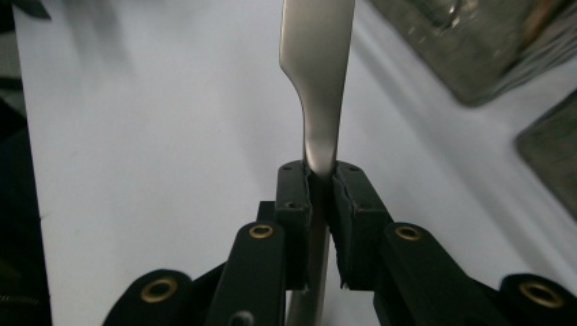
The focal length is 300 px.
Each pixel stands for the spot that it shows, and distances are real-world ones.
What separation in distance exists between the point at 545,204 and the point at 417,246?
126mm

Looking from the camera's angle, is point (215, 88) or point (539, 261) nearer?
point (539, 261)

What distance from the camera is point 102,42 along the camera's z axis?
24.1 centimetres

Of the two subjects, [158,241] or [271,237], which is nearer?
[271,237]

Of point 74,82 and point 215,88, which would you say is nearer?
point 215,88

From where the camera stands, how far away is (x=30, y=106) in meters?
0.23

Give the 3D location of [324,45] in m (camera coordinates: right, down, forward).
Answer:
(0.010, -0.032, 0.080)

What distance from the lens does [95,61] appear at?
0.23m

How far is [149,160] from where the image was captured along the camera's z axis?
191 mm

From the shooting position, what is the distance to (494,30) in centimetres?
12.4

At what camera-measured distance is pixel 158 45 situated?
0.23 metres

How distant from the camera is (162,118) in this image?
7.93 inches

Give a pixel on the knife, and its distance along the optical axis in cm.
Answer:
(320, 75), 8.1 cm

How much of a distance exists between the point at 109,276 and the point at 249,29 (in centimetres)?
18.6

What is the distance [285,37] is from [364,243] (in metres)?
0.06

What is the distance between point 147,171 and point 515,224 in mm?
206

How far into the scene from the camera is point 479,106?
0.17 m

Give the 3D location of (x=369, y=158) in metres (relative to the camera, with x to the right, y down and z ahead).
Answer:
(0.045, -0.003, 0.166)
